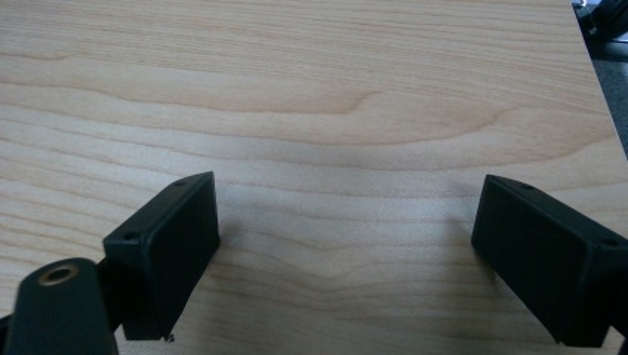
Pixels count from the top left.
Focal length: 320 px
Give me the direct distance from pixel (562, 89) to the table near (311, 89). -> Straight-line distance, pixel (562, 89) to the table near (311, 89): 10.8 centimeters.
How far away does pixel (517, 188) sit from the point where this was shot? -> The distance between the camera and pixel (517, 188) comes out to 8.0 centimeters.
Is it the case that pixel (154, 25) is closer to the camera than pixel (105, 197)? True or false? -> False.
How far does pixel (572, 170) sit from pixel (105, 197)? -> In the real scene, pixel (105, 197) and pixel (572, 170) are separated by 17.6 centimeters, point to point.
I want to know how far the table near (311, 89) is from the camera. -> Along the camera's viewing axis, the table near (311, 89) is 14.1 centimeters out.
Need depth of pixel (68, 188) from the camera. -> From the lens, pixel (68, 188) is about 12.1 centimeters away.
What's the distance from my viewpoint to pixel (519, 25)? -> In camera coordinates, pixel (519, 25) has a depth of 15.5 centimeters.
